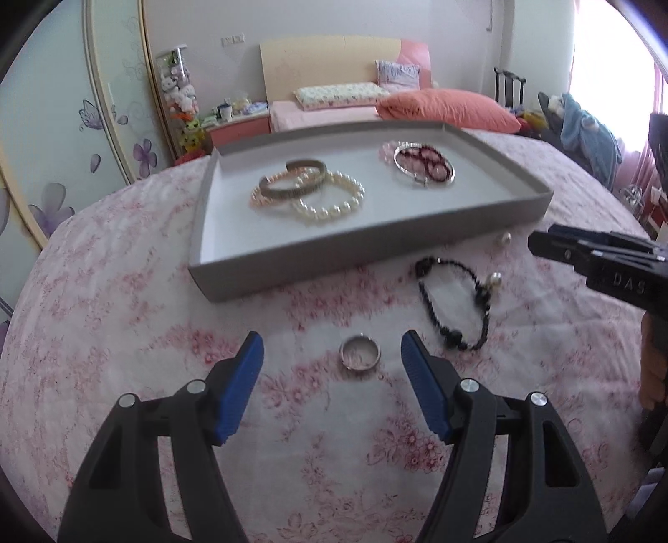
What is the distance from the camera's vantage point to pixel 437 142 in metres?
0.318

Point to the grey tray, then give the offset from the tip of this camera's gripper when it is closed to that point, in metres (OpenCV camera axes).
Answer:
(375, 247), offset (0.027, -0.051, 0.028)

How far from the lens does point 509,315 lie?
0.139 meters

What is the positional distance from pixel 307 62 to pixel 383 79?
635mm

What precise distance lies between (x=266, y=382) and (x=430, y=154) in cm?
27.9

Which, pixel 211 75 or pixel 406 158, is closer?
pixel 406 158

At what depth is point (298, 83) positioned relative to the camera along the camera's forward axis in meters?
1.611

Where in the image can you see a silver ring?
(360, 353)

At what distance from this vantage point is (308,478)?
8.9 centimetres

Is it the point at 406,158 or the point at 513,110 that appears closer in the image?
the point at 406,158

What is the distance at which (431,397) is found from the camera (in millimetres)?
69

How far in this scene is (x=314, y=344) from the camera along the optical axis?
13.6 cm

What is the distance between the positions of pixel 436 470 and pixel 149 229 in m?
0.309

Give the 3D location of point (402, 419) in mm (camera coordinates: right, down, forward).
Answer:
(33, 71, 107)

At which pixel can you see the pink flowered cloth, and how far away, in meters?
(125, 334), 0.138 meters

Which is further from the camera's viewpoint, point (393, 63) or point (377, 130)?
point (393, 63)

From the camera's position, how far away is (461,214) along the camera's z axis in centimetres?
15.9

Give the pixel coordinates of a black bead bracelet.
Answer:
(454, 301)

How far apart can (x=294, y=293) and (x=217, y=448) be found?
10.3 centimetres

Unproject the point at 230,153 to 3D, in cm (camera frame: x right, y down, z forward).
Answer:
(-12.4, -14.4, 26.7)

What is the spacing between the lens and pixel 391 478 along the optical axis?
0.286 ft
